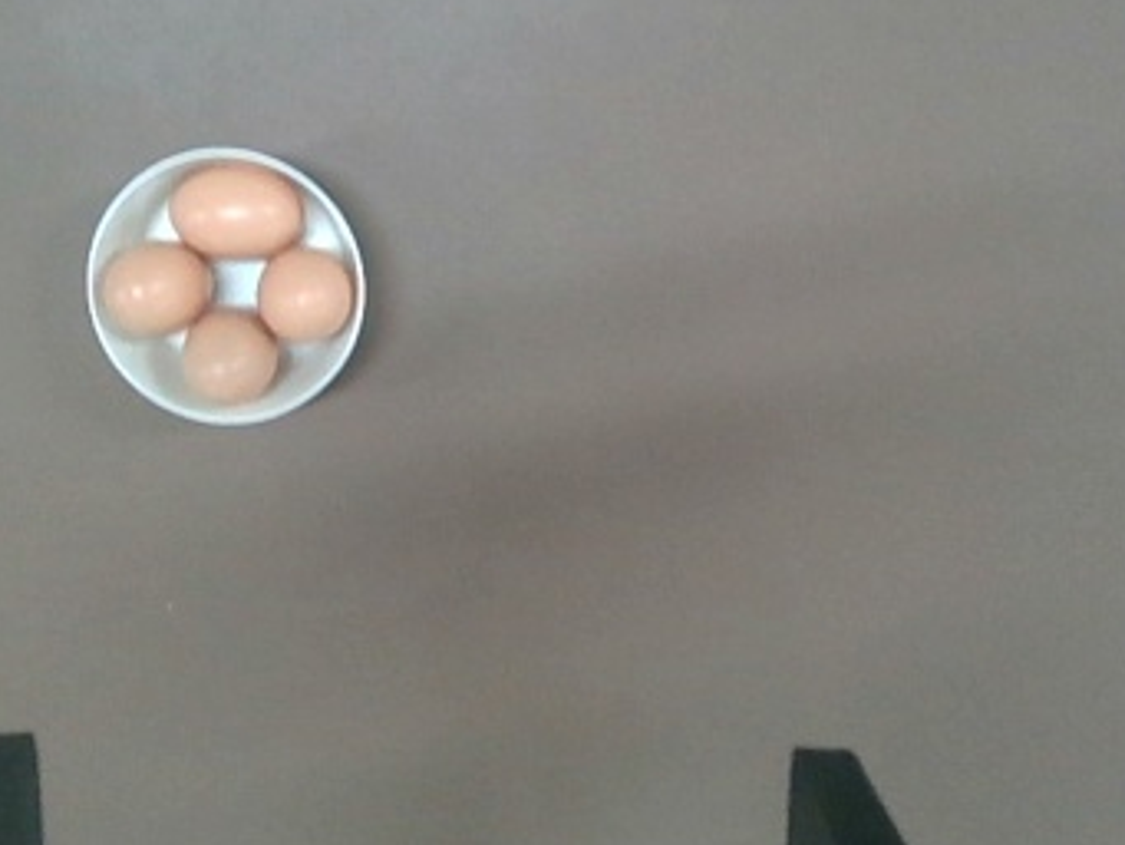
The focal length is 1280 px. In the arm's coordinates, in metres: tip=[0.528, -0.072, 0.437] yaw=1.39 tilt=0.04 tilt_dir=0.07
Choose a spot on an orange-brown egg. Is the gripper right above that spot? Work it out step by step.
Orange-brown egg: pixel (308, 288)
Spot straight below the gripper: (467, 288)
Error right in the image ≈ -0.067 m
Error up in the image ≈ 0.007 m
Image right, in the arm's axes = (cos(yaw), sin(yaw)) = (cos(1.39), sin(1.39)) = (0.180, 0.984)
Image up, in the arm's axes = (-sin(yaw), cos(yaw)) = (-0.984, 0.180)
Move = error right × image right + error up × image up = -0.067 × (0.180, 0.984) + 0.007 × (-0.984, 0.180) = (-0.019, -0.065) m
New position = tip + move = (0.528, -0.072) + (-0.019, -0.065) = (0.509, -0.137) m
Length of the move = √((-0.019)² + (-0.065)²) = 0.068 m
Lined up (within 0.02 m)? 0.068 ≥ 0.02, so no
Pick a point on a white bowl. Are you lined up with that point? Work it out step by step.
White bowl: pixel (140, 219)
Spot straight below the gripper: (467, 288)
Error right in the image ≈ -0.145 m
Error up in the image ≈ 0.036 m
Image right, in the arm's axes = (cos(yaw), sin(yaw)) = (cos(1.39), sin(1.39)) = (0.180, 0.984)
Image up, in the arm's axes = (-sin(yaw), cos(yaw)) = (-0.984, 0.180)
Move = error right × image right + error up × image up = -0.145 × (0.180, 0.984) + 0.036 × (-0.984, 0.180) = (-0.062, -0.136) m
New position = tip + move = (0.528, -0.072) + (-0.062, -0.136) = (0.466, -0.208) m
Length of the move = √((-0.062)² + (-0.136)²) = 0.149 m
Lined up (within 0.02 m)? 0.149 ≥ 0.02, so no
